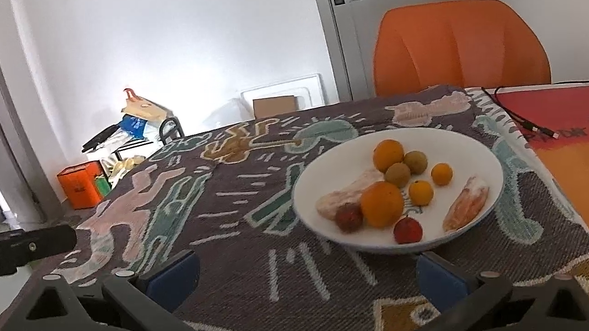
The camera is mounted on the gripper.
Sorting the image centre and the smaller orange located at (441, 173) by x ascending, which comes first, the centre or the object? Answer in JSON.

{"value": "the centre"}

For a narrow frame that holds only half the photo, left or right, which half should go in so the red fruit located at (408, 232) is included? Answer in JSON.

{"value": "right"}

